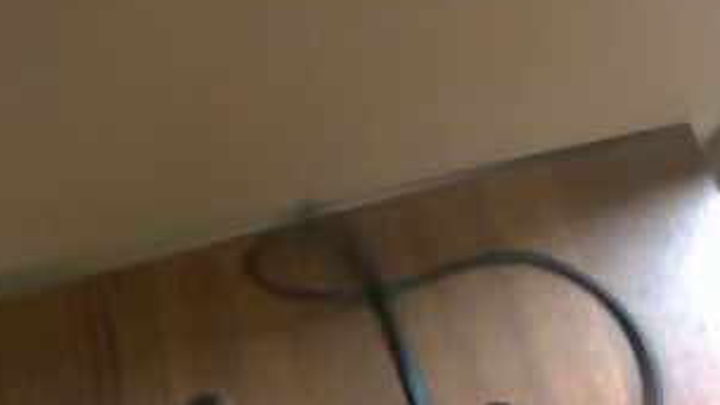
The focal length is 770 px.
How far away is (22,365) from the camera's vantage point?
0.502m

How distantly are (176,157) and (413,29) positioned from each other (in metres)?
0.141

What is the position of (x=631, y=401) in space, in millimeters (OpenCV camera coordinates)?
(158, 116, 454)

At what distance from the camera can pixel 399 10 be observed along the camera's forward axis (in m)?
0.296

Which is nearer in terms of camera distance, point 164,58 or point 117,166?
point 164,58

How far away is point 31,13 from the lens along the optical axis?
0.828 feet

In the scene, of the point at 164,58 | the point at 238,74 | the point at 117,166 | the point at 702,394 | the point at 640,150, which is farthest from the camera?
the point at 640,150

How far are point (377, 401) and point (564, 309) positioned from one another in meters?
0.127

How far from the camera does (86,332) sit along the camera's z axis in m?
0.503

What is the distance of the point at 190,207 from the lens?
44.7 cm

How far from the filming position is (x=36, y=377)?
499mm

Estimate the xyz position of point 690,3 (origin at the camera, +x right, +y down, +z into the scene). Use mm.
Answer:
(146, -88, 336)

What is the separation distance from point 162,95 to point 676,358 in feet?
1.087

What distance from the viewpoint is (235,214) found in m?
0.476

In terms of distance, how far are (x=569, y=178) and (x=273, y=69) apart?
0.812 feet

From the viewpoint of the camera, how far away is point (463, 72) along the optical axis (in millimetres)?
358

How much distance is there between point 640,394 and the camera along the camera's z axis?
454 millimetres

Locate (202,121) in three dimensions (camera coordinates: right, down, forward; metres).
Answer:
(-0.072, -0.037, 0.352)

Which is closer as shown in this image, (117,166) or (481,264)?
(117,166)

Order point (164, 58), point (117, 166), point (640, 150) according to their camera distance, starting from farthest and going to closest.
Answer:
point (640, 150) → point (117, 166) → point (164, 58)

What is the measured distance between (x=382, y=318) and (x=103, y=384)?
0.183m

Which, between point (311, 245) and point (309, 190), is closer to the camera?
point (309, 190)

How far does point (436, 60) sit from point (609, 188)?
20.2cm
